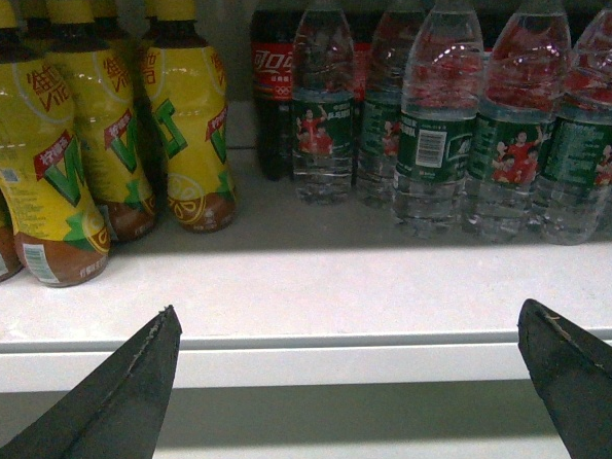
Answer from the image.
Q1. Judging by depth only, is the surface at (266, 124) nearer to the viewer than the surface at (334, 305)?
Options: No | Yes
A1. No

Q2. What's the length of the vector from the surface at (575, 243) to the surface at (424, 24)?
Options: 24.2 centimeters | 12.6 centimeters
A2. 24.2 centimeters

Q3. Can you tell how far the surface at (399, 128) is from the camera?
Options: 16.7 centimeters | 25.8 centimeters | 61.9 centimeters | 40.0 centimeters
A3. 40.0 centimeters

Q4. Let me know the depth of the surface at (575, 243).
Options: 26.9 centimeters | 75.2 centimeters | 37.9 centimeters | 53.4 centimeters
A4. 37.9 centimeters

